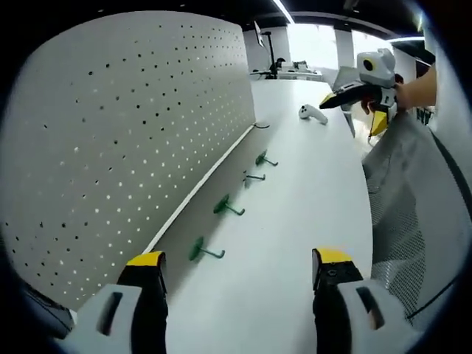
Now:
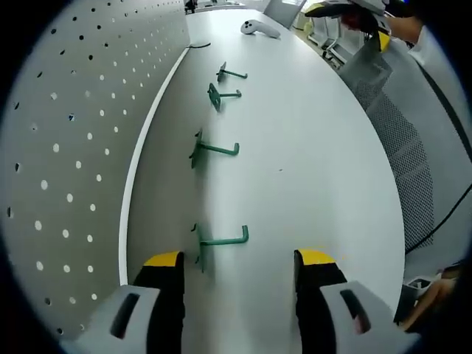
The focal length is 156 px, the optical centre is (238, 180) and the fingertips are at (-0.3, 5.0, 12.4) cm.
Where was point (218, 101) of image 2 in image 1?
[245, 180]
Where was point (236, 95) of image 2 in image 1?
[260, 178]
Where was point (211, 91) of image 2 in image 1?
[246, 172]
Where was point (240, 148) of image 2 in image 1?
[244, 212]
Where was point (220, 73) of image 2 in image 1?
[259, 158]
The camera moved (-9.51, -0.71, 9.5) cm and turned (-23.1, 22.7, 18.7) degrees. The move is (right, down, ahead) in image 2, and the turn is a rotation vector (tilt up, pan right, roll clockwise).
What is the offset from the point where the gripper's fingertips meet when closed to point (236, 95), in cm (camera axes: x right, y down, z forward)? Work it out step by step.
In image 1: (260, 178)
Lens distortion: large, but it mostly cancels out here
With the camera's turn undone = (260, 178) rotated by (23.1, -22.7, -18.7) degrees = (183, 113)
Disparity in x = 183 - 236 = -53 px
Pixels from centre = 183 - 238 = -55 px
Depth = (focal length * move right - pixels from centre * move ahead) / disparity = (156 * (-9.51) - (-55) * 9.5) / (-53) = (-1483.56 - (-522.5)) / (-53) = -961.06 / (-53) = 18.1 cm
Right of the camera: about -0.2 cm
Down from the camera: about -11.0 cm
Offset = (right, down, depth) - fingertips = (-0.2, -11.0, 18.1) - (-0.3, 5.0, 12.4) = (0.1, -16.0, 5.7) cm
If I closed now, would that point be between the fingertips? no
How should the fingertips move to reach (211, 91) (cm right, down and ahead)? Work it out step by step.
In image 1: (246, 172)
Lens distortion: large, but it mostly cancels out here
With the camera's turn undone = (246, 172) rotated by (23.1, -22.7, -18.7) degrees = (164, 110)
Disparity in x = 164 - 211 = -47 px
Pixels from centre = 164 - 238 = -74 px
Depth = (focal length * move right - pixels from centre * move ahead) / disparity = (156 * (-9.51) - (-74) * 9.5) / (-47) = (-1483.56 - (-703)) / (-47) = -780.56 / (-47) = 16.6 cm
Right of the camera: about -3.2 cm
Down from the camera: about -10.9 cm
Offset = (right, down, depth) - fingertips = (-3.2, -10.9, 16.6) - (-0.3, 5.0, 12.4) = (-2.9, -15.9, 4.2) cm
If I closed now, would that point be between the fingertips? no
